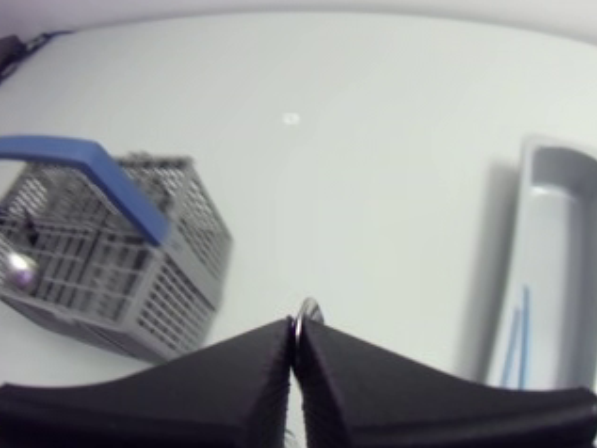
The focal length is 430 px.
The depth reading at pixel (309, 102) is 20.6 inches.
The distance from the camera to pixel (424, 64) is 20.7 inches.
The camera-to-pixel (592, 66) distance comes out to 18.6 inches.
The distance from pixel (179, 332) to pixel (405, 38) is 19.5 inches.
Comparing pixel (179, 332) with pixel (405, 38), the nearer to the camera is pixel (179, 332).
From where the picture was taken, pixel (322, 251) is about 15.8 inches away.
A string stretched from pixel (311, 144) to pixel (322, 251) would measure 5.6 inches.
